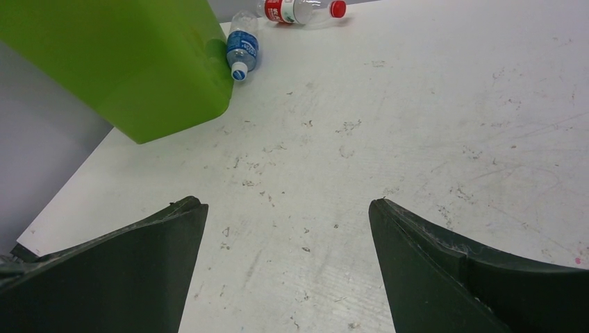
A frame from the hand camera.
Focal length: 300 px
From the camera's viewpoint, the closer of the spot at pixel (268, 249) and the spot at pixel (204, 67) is the spot at pixel (268, 249).
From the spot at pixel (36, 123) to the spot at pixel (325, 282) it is 27.0 inches.
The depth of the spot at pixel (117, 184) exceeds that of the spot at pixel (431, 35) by 3.1 inches.
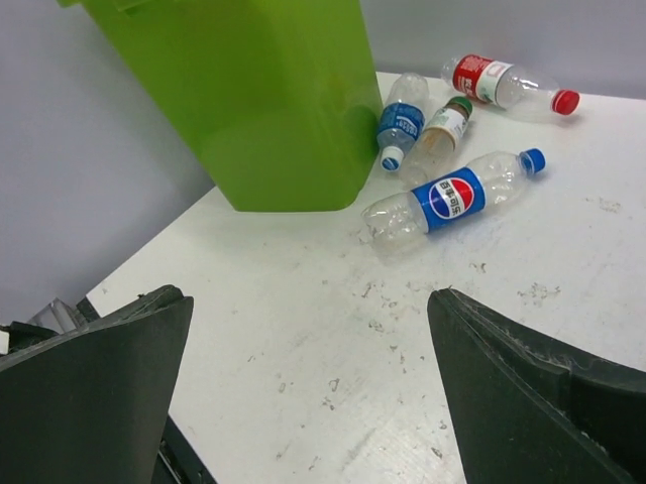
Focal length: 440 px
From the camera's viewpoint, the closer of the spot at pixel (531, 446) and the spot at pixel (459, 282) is the spot at pixel (531, 446).
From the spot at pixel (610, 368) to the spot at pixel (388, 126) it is 23.8 inches.
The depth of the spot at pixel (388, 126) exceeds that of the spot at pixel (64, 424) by 22.6 inches.
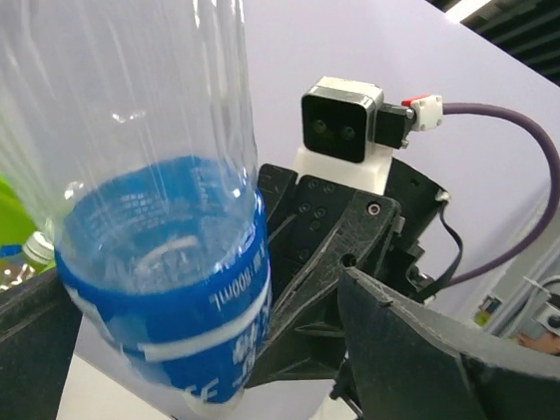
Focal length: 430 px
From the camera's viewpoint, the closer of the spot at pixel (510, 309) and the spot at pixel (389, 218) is the spot at pixel (389, 218).
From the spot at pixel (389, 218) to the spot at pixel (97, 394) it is 29.4 inches.
